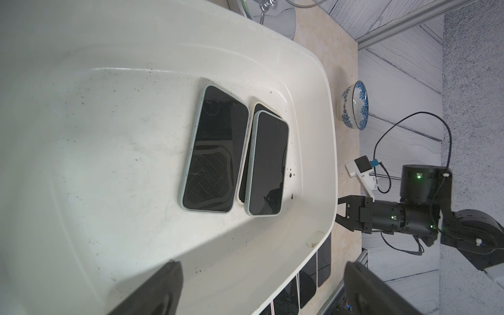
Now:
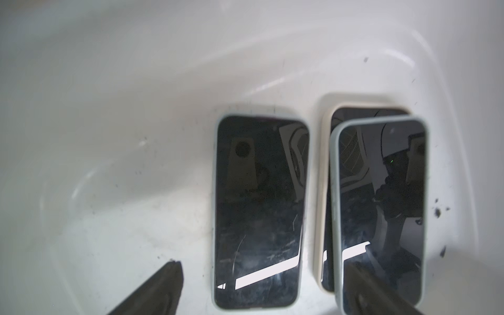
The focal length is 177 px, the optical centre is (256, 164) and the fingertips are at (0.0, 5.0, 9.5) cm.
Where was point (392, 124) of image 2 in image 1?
[278, 120]
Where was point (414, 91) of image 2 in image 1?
[285, 115]
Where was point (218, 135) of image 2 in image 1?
[204, 94]
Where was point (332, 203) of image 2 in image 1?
[251, 147]
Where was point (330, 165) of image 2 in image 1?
[252, 128]
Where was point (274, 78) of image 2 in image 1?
[234, 77]
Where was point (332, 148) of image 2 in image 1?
[255, 120]
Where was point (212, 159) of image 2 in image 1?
[196, 105]
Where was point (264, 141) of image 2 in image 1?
[223, 107]
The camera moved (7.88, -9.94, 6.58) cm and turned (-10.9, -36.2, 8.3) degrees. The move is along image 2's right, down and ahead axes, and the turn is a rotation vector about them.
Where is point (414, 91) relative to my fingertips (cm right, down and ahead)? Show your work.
Same point in image 1: (285, 115)
Lens distortion: small
Corrected for the turn = (285, 115) rotated by (10.9, 36.2, -8.3) degrees = (431, 29)
Parallax in y = 29 − 91 = -62 px
Pixels from centre = 29 − 164 = -135 px
Depth = (focal length × move down − pixels from centre × move ahead) / parallax = (177 × (-9.94) − (-135) × 6.58) / (-62) = (-1759.38 − (-888.3)) / (-62) = -871.08 / (-62) = 14.0 cm
Right of the camera ≈ 12.5 cm
Down from the camera ≈ -5.5 cm
Offset = (right, down, depth) − fingertips = (12.5, -5.5, 14.0) − (0.0, 5.0, 9.5) = (12.5, -10.5, 4.5) cm
Between the fingers? no
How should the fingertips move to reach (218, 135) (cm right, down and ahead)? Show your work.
Same point in image 1: (204, 94)
Lens distortion: small
Corrected for the turn = (204, 94) rotated by (10.9, 36.2, -8.3) degrees = (307, 51)
Parallax in x = 307 − 218 = 89 px
Pixels from centre = 307 − 256 = 51 px
Depth = (focal length × move right − pixels from centre × move ahead) / parallax = (177 × 7.88 − 51 × 6.58) / 89 = (1394.76 − 335.58) / 89 = 1059.18 / 89 = 11.9 cm
Right of the camera ≈ -2.6 cm
Down from the camera ≈ -1.8 cm
Offset = (right, down, depth) − fingertips = (-2.6, -1.8, 11.9) − (0.0, 5.0, 9.5) = (-2.6, -6.8, 2.4) cm
Between the fingers? no
